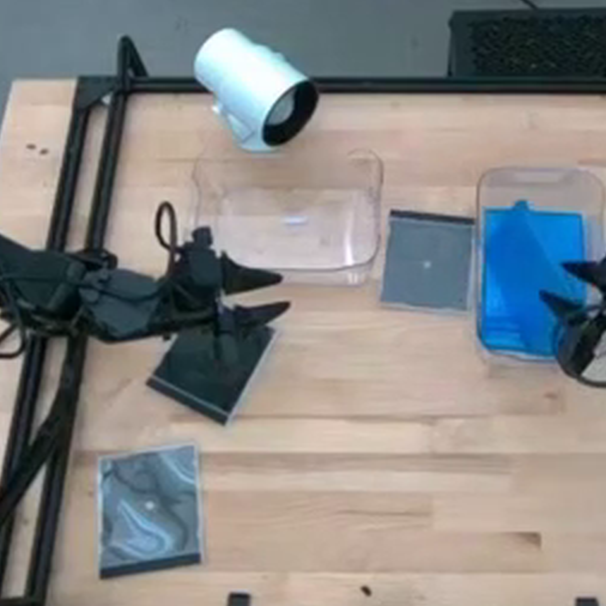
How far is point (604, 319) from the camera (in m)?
0.81
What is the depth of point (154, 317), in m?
0.81
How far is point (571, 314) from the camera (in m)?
0.81
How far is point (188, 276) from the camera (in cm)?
79.7
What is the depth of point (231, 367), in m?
0.80
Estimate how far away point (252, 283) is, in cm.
89.7
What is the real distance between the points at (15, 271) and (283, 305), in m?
0.28
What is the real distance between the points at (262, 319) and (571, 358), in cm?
34.0
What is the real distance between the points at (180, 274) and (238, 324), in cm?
8.2
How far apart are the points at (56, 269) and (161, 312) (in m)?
0.12
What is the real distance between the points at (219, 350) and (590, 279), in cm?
42.2
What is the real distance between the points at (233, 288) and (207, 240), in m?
0.07
